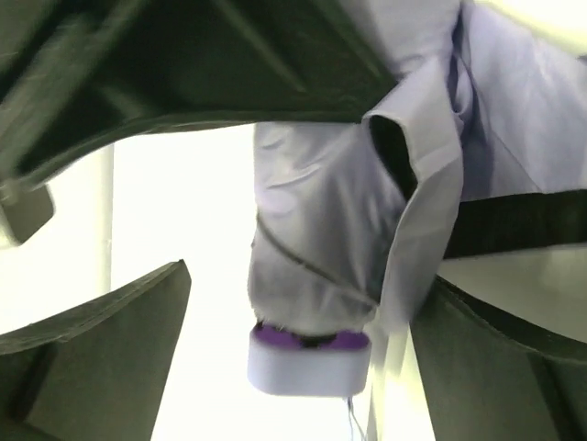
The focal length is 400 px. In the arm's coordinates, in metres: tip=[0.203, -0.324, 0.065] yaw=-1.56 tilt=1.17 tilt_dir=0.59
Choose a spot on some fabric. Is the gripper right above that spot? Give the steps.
Fabric: pixel (514, 118)
Spot straight below the gripper: (297, 269)
Gap right in the image ~ 0.059 m
Gap up in the image ~ 0.051 m
Image right, in the arm's axes = (cos(yaw), sin(yaw)) = (cos(-1.56), sin(-1.56)) = (0.011, -1.000)
Image up, in the arm's axes = (-sin(yaw), cos(yaw)) = (1.000, 0.011)
Move = gap right * image right + gap up * image up = 0.059 * (0.011, -1.000) + 0.051 * (1.000, 0.011) = (0.052, -0.058) m
Target = tip + move = (0.203, -0.324) + (0.052, -0.058) = (0.255, -0.382) m
Distance to move = sqrt(0.052**2 + (-0.058)**2) = 0.078 m
Lined up (within 0.02 m)? 0.078 >= 0.02, so no
